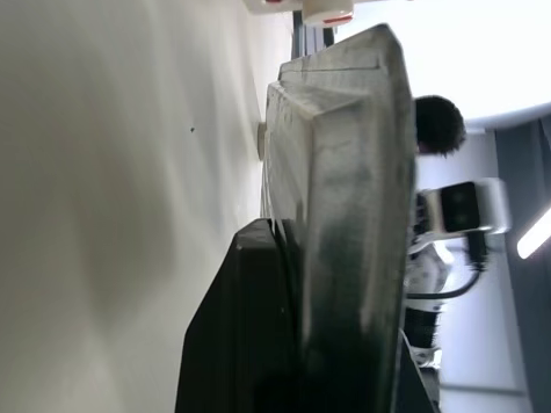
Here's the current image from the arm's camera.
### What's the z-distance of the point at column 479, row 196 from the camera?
Its depth is about 381 mm.

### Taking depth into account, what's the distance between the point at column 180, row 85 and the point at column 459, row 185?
Straight line: 287 mm.

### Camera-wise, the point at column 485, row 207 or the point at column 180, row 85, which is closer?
The point at column 180, row 85 is in front.

